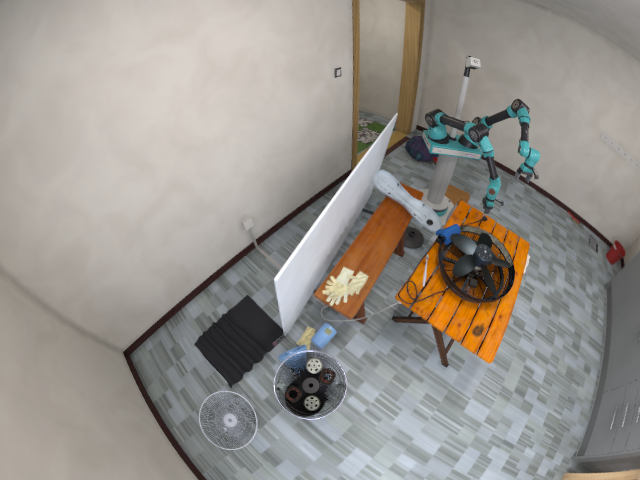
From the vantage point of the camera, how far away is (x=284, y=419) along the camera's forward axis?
1.288 meters

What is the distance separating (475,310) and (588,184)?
10.612 feet

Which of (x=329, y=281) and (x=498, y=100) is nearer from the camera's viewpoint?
(x=329, y=281)

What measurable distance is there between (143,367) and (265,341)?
1.121 meters

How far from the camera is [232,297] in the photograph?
1880 millimetres

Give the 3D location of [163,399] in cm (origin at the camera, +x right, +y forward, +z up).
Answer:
(-118.7, 131.8, -120.9)

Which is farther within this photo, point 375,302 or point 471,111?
point 471,111

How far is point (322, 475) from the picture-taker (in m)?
1.029

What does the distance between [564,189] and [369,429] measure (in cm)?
381.2

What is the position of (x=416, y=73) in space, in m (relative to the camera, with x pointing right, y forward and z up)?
(1.326, 2.654, 2.287)

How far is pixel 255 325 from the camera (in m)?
1.724

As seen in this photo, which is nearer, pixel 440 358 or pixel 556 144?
pixel 440 358

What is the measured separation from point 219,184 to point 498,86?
3.495 metres

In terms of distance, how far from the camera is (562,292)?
160.3cm

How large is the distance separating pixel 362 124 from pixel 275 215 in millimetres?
2475

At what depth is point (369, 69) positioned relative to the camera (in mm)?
3382

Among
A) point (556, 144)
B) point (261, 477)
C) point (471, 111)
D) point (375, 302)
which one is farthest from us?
point (471, 111)

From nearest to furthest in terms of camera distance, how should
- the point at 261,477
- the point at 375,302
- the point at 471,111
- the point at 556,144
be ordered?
the point at 261,477 < the point at 375,302 < the point at 556,144 < the point at 471,111

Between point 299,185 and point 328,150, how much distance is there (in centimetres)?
45.0

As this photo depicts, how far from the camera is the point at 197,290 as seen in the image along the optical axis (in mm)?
1870

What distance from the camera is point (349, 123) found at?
2.258 metres

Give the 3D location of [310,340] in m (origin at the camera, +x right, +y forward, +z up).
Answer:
(-0.067, 1.627, -0.706)

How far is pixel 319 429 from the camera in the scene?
1.240m
